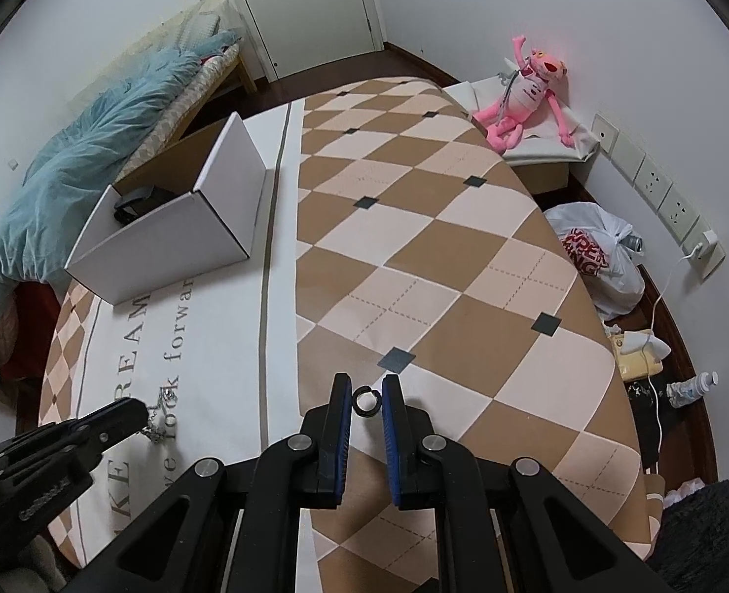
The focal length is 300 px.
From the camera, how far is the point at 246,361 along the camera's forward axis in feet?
0.559

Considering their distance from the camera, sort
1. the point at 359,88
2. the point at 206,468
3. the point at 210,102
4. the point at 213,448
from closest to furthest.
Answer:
the point at 206,468, the point at 213,448, the point at 359,88, the point at 210,102

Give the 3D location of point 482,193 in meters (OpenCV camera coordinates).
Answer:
(0.085, -0.075, 0.200)

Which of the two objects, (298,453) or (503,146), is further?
(503,146)

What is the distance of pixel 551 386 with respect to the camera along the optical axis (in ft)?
0.416

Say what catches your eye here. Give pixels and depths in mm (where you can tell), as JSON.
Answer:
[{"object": "plastic bag", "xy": [598, 257], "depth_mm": 441}, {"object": "small dark ring", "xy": [367, 401]}, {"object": "pink plush toy", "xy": [531, 94], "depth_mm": 566}, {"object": "table", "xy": [442, 247], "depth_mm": 183}, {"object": "teal blanket", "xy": [87, 158]}, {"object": "chain", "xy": [157, 427]}]

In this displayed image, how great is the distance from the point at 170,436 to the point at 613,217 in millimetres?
778

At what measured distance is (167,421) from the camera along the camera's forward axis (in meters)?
0.159

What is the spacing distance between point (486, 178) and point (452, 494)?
21.5cm

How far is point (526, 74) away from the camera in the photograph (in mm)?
549

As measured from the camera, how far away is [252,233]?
0.223 metres

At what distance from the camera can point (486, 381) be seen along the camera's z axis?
13.7cm

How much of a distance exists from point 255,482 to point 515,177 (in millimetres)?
250

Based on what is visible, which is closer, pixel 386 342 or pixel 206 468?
pixel 206 468

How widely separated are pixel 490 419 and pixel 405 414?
6.1cm

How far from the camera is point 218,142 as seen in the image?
0.184 m

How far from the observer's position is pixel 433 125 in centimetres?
25.9

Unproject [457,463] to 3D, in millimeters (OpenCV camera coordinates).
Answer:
(24, 43, 68)
